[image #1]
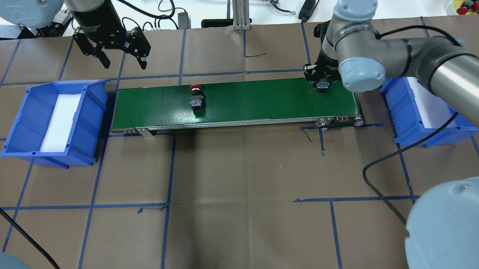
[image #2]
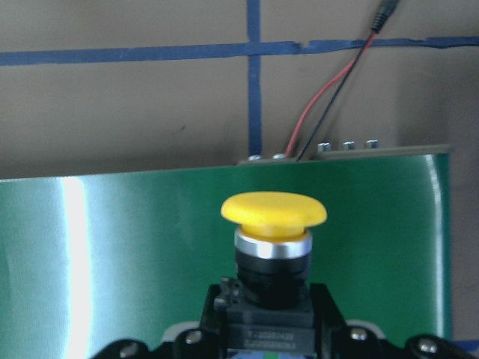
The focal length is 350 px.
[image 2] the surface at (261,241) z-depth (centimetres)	14
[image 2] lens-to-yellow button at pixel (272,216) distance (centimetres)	14
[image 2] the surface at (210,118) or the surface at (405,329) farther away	surface at (210,118)
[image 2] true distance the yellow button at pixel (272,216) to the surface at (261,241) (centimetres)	1
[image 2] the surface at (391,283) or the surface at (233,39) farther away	surface at (233,39)
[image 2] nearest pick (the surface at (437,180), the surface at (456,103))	surface at (437,180)
